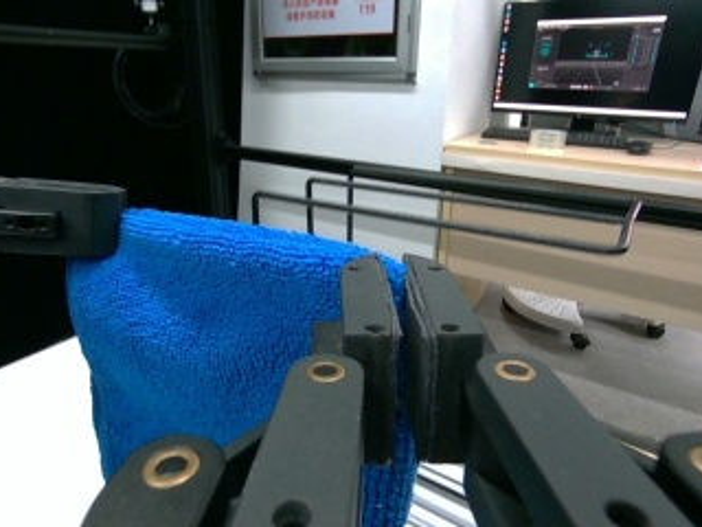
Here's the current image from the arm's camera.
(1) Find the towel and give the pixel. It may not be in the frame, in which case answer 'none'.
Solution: (200, 330)
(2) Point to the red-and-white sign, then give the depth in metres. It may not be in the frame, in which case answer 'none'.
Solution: (327, 23), 1.5 meters
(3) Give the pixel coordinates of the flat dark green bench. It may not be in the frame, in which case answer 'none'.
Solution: none
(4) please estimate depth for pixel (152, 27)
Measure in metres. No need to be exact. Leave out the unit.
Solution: 1.4
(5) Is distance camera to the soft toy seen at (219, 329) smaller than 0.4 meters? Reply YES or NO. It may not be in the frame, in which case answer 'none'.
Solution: none
